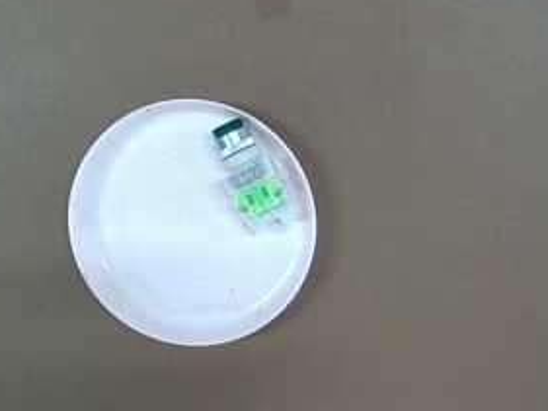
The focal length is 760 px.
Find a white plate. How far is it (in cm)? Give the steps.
Position in the image: (164, 250)
Edges: (69, 222), (314, 222)
Size in the image = 314 - 69 = 245 px
Physical size ≈ 18.5 cm
Distance from the camera = focal length × physical size / size in the image = 760 × 18.5 / 245 = 57.4 cm
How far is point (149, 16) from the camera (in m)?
0.553
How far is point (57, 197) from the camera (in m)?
0.575
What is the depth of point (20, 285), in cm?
58.6
